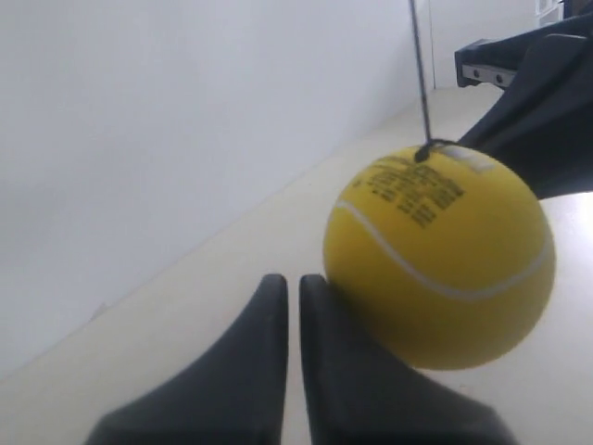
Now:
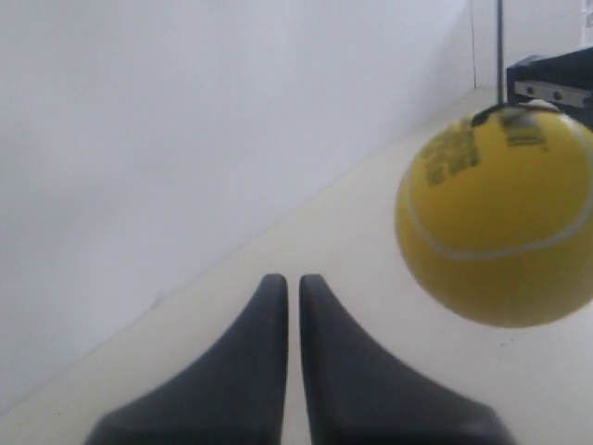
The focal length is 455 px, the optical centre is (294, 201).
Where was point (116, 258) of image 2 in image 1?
[49, 266]
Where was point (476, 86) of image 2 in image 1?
[436, 87]
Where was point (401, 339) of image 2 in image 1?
hidden
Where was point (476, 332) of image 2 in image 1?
hidden
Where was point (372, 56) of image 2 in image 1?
[329, 53]
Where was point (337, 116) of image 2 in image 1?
[295, 115]
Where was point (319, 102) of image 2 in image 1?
[275, 100]
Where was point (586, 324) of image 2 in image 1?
[539, 328]
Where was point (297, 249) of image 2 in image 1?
[252, 254]
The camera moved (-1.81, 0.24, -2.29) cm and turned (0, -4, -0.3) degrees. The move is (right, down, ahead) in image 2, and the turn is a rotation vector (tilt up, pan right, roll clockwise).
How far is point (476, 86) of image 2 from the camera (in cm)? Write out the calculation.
In image 1: (436, 87)
Lens distortion: small
Corrected for the turn = (436, 87) rotated by (0, 4, 0.3) degrees = (472, 85)
Shift in x = 472 - 476 = -4 px, too small to triangulate
Estimated depth: about 104.1 cm
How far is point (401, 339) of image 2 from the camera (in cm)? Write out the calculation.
In image 1: hidden, so can't triangulate
Estimated depth: about 39.8 cm
